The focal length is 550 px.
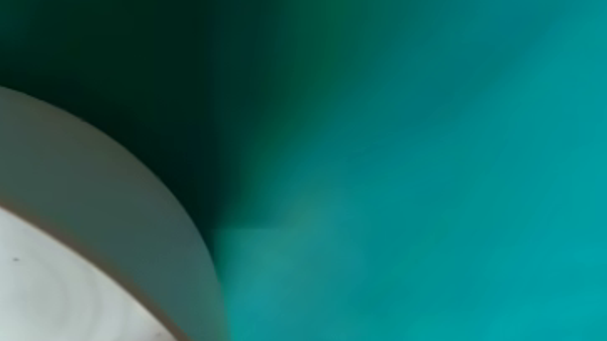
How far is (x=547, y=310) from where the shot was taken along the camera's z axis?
0.431 feet

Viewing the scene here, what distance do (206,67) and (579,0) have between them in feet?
0.20

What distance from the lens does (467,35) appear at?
3.84 inches

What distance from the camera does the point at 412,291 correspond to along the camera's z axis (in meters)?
0.13

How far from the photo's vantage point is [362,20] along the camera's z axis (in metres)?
0.10

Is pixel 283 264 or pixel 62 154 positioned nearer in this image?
pixel 62 154

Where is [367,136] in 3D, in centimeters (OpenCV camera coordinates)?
(1.2, -0.6, 10.5)

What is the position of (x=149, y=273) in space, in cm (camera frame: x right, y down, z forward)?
(-2.1, 1.4, 7.2)

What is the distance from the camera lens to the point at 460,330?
0.436 feet

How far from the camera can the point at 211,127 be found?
10.2 centimetres

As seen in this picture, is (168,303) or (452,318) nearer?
(168,303)

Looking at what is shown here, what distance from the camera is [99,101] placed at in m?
0.10

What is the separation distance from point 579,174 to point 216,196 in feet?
0.23

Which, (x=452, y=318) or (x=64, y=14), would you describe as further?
(x=452, y=318)

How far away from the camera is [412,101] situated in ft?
0.34

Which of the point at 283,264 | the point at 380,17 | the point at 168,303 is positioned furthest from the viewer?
the point at 283,264

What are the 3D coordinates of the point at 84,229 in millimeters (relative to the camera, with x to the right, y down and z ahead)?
(-28, 8, 67)

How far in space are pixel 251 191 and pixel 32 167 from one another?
0.05 metres

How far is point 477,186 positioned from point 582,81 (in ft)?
0.09

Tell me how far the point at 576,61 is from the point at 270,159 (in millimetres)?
56

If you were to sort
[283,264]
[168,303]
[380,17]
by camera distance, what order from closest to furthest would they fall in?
[168,303] → [380,17] → [283,264]

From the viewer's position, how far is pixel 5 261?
0.328 feet

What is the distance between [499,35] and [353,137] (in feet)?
0.10
